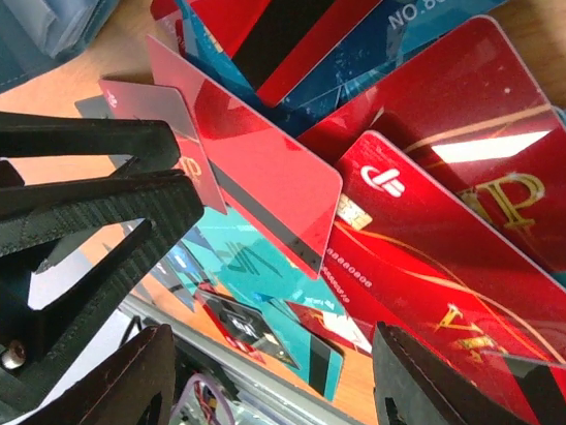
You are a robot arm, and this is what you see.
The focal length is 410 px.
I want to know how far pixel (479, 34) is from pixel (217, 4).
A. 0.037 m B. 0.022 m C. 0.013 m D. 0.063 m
D. 0.063 m
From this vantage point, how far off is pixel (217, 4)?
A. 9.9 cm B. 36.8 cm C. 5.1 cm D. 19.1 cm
A. 9.9 cm
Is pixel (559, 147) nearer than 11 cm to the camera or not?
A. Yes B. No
A. Yes
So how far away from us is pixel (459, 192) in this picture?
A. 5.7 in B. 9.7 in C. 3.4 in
C. 3.4 in
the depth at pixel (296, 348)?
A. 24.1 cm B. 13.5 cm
A. 24.1 cm
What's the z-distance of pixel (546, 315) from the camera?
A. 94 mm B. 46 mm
A. 94 mm
